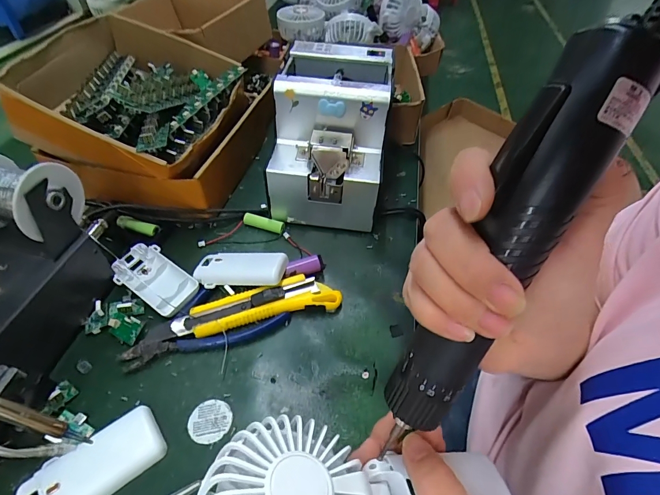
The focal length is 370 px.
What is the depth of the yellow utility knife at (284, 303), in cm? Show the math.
Edges: (170, 326), (341, 292)
Real span across the view ≈ 17.0 cm
Span in pixels = sqrt((341 - 170)^2 + (326 - 292)^2) = 174 px
Distance from the camera = focal length * real span / span in pixels = 370 * 17.0 / 174 = 36.1 cm
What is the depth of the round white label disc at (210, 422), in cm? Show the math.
Edges: (187, 422), (232, 422)
Real span across the view ≈ 3.6 cm
Span in pixels = 232 - 187 = 45 px
Distance from the camera = focal length * real span / span in pixels = 370 * 3.6 / 45 = 29.6 cm
